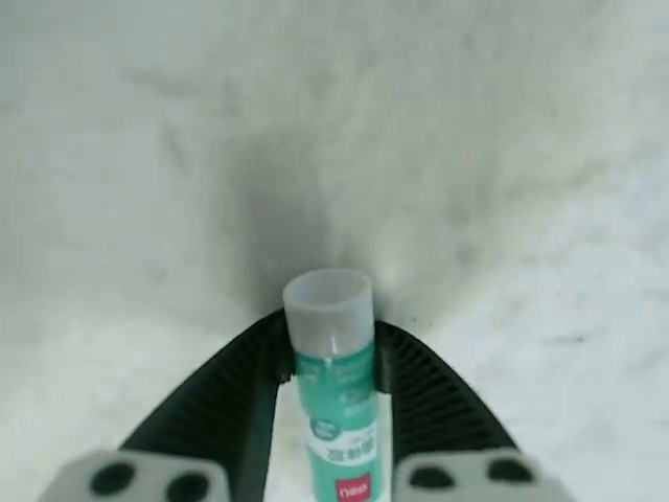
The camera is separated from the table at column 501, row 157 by 119 mm.
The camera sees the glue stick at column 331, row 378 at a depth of 114 mm.
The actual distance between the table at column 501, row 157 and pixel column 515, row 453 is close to 71 mm.
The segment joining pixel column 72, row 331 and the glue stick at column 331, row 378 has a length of 77 mm.
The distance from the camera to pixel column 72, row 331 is 134 mm.
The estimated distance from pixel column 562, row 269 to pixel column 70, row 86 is 133 mm.
